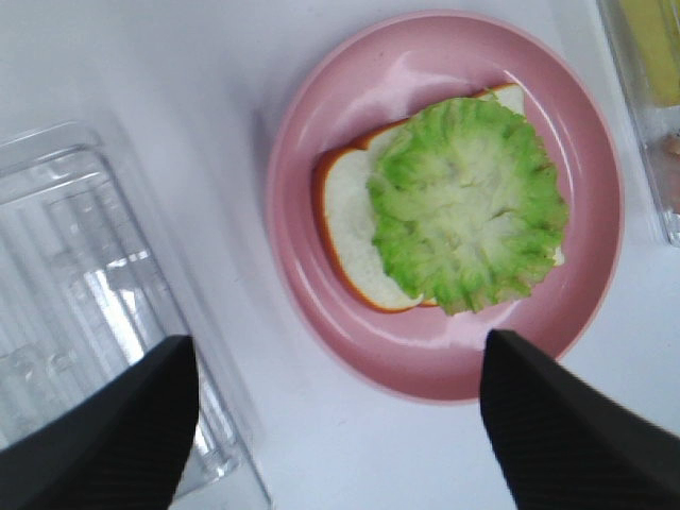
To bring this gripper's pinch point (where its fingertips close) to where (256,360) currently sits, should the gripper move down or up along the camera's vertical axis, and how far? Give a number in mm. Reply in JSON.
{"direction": "down", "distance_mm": 38}

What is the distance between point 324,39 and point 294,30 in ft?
0.055

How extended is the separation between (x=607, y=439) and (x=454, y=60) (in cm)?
25.4

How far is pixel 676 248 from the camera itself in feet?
1.188

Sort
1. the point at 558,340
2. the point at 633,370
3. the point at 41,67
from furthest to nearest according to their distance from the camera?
the point at 633,370 > the point at 558,340 > the point at 41,67

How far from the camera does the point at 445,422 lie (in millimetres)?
318

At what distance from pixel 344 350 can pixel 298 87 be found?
143 millimetres

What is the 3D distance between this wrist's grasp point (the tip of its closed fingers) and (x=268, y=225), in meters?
0.147

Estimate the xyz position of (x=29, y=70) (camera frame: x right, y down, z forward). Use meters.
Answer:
(-0.143, -0.075, 0.246)

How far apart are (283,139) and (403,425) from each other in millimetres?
181

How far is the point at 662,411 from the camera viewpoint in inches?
14.43

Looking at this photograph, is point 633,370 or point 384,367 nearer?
point 384,367

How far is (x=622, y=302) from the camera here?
0.352m

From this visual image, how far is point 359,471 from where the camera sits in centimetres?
30.4

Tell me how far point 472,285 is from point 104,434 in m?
0.237

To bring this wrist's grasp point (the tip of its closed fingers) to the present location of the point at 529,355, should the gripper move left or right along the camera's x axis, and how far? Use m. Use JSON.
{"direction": "right", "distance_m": 0.038}

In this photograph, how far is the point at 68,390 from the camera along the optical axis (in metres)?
0.258

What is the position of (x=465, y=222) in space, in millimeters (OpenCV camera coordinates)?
(69, -5, 283)

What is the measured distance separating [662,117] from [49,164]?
34.7 cm

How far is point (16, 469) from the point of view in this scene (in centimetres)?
6.9

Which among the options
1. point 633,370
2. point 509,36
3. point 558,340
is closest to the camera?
point 509,36

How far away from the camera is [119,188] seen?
259 mm

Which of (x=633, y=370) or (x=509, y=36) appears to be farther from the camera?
(x=633, y=370)

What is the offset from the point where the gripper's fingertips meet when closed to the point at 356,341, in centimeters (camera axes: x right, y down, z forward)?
(1.0, 2.9, 16.9)

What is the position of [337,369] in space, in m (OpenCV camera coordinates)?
(0.000, 0.078, 0.297)

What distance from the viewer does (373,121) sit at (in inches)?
11.35
